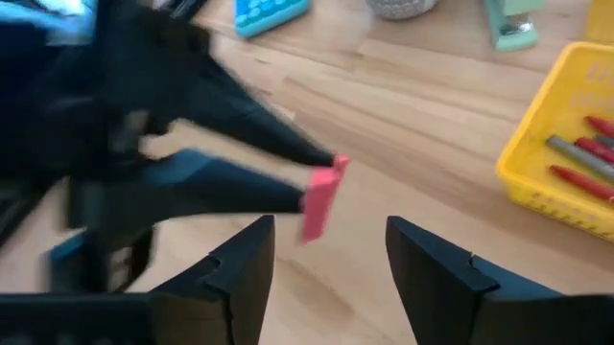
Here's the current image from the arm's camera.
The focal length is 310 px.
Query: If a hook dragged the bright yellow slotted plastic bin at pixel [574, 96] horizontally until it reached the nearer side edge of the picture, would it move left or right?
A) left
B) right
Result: B)
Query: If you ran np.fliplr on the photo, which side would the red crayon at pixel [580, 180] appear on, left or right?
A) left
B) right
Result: A)
